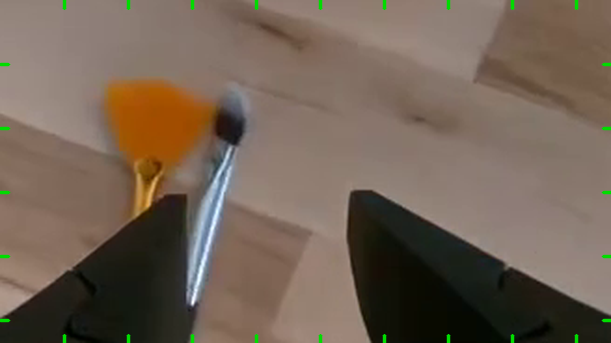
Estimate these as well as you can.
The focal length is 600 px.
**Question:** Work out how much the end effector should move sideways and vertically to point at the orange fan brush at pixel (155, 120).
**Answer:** 25 mm left, 6 mm up.

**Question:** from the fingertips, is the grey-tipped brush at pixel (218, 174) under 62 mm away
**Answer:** Yes.

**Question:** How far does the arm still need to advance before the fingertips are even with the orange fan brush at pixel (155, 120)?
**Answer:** 31 mm.

